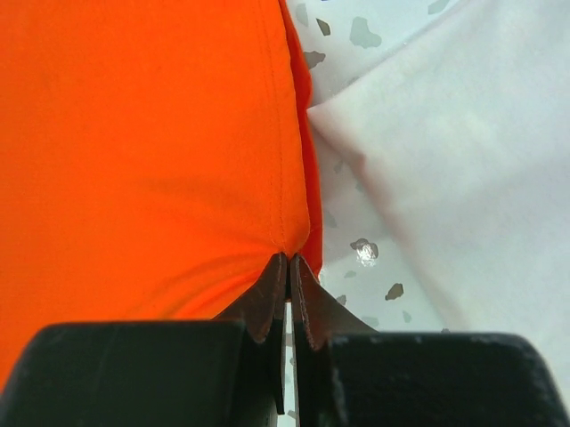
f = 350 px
Q: Quick one: the point at (298, 217) or the point at (182, 354), which is farther out from the camera?
A: the point at (298, 217) B: the point at (182, 354)
A: A
Q: Would you say the point at (344, 229) is behind the point at (512, 264), depth-wise, from the camera's view?
A: No B: Yes
A: B
Q: Where along the depth axis is the point at (290, 186), counting from the camera?
A: 10.3 centimetres B: 21.7 centimetres
A: B
Q: From the camera, how far is the point at (261, 176)?
A: 13.8 centimetres B: 38.4 centimetres C: 23.0 centimetres D: 8.3 centimetres
A: C
Q: is the point at (350, 280) closer than 20 centimetres to the camera
A: No B: Yes
A: A
Q: How far is it from the point at (290, 186) over to the point at (298, 217)?
A: 5.8 centimetres B: 12.3 centimetres C: 2.7 centimetres
A: C
Q: What is the direct line distance between the point at (182, 354) and the point at (350, 280)?
A: 11.8 centimetres B: 22.2 centimetres C: 79.4 centimetres D: 42.0 centimetres
A: B
